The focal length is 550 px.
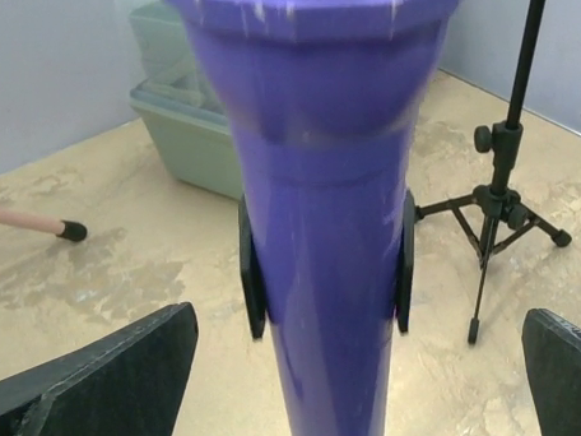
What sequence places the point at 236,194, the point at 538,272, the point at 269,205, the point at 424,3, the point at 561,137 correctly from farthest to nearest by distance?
the point at 561,137, the point at 236,194, the point at 538,272, the point at 269,205, the point at 424,3

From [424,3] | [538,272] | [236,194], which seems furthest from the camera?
[236,194]

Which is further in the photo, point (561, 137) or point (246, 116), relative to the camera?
point (561, 137)

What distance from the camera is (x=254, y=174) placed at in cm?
10.4

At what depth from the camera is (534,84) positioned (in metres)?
0.748

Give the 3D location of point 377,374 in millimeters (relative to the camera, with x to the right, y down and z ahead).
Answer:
(24, 43, 151)

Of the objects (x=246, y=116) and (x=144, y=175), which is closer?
(x=246, y=116)

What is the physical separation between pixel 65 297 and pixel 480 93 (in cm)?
57.6

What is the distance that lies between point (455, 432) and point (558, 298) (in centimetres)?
17.2

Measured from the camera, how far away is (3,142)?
2.252 ft

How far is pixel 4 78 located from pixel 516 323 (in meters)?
0.594

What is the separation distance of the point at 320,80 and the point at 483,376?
0.414m

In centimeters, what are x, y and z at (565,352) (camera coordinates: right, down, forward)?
(5.6, 2.8, 10.5)

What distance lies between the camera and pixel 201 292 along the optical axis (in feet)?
1.749

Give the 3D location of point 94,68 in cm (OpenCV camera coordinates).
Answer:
(-22.9, -17.9, 70.6)

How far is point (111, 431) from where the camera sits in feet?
0.353

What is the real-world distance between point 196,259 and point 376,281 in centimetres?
45.8

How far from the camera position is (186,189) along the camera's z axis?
25.53 inches

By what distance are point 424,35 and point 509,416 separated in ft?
1.328

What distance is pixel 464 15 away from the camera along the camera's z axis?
2.603 ft

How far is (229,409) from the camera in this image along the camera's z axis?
1.447 feet

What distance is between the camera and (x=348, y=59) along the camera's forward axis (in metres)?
0.076

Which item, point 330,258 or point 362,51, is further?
point 330,258
